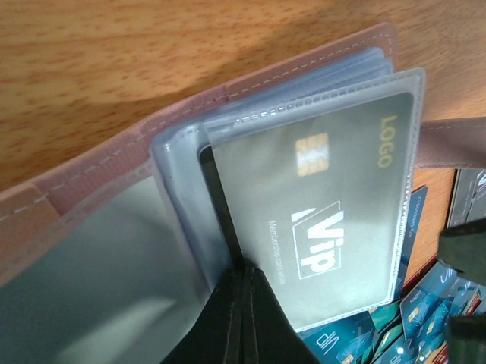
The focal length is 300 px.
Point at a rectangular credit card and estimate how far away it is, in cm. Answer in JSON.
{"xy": [314, 187], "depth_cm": 8.0}
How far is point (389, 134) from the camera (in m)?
0.076
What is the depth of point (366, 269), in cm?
10.4
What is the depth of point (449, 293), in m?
0.233
